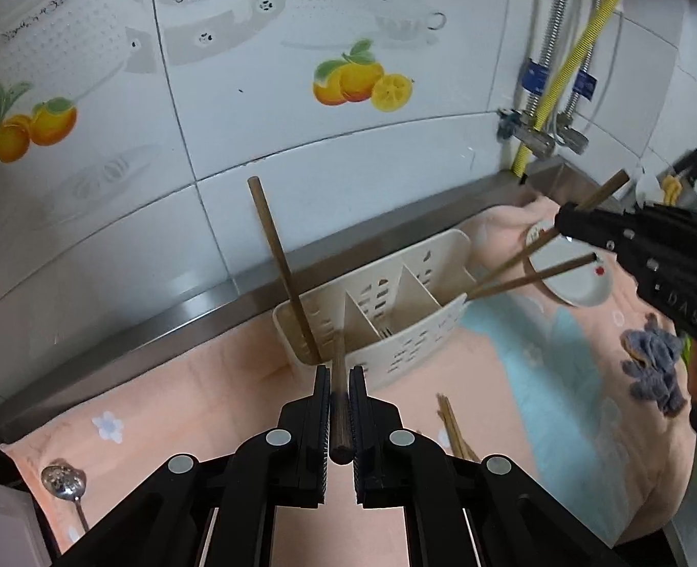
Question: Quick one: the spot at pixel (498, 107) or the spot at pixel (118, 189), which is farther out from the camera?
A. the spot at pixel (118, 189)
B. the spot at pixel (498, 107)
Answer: B

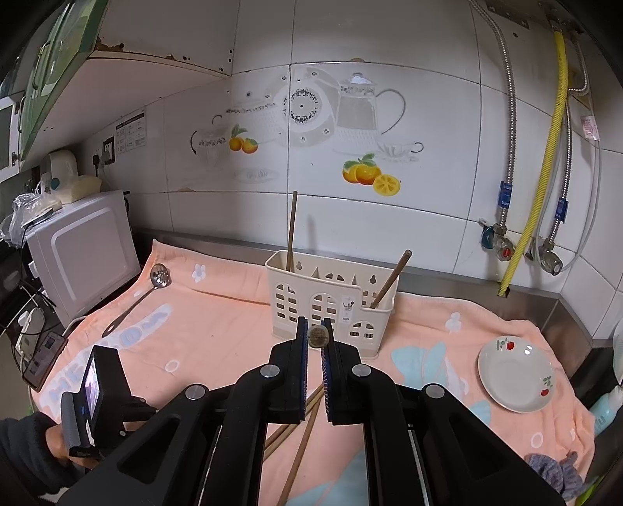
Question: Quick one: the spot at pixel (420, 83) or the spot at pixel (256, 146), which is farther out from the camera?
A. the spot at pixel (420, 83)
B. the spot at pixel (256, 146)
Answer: B

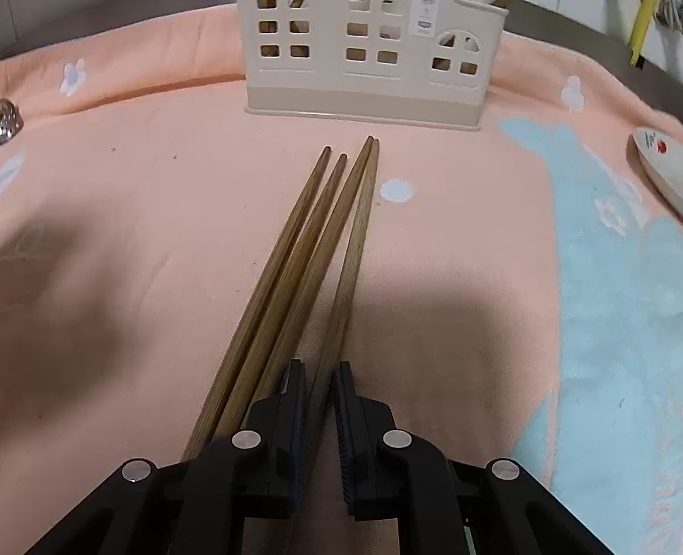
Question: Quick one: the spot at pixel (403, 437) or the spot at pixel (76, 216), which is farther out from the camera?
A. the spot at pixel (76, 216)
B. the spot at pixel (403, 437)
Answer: A

